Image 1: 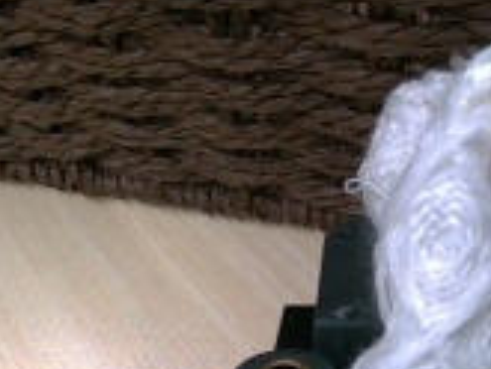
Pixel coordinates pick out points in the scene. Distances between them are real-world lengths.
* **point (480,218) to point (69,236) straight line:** 116 millimetres
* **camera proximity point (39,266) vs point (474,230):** point (474,230)
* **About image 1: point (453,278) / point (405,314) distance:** 6 millimetres
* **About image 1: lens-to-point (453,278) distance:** 66 millimetres
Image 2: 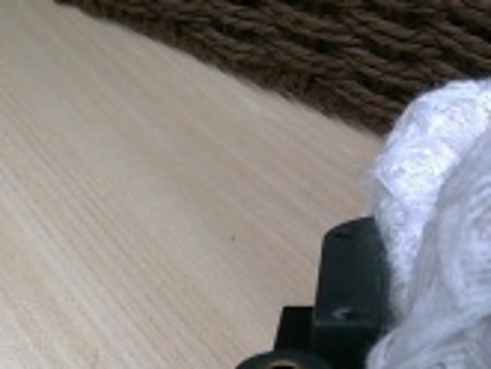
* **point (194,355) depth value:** 162 millimetres
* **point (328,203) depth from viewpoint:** 186 millimetres
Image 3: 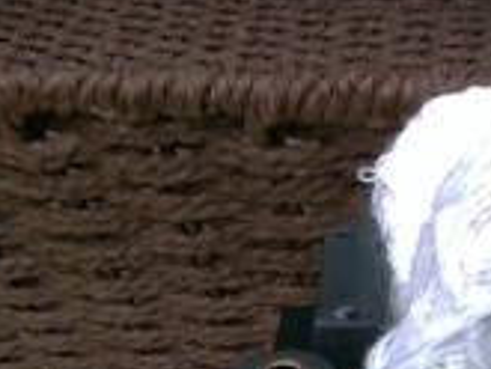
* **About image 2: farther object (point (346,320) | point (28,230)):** point (28,230)
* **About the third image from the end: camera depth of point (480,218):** 68 millimetres
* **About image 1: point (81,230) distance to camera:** 163 millimetres
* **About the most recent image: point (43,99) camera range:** 133 millimetres
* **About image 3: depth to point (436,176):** 81 millimetres
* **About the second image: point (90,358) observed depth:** 164 millimetres
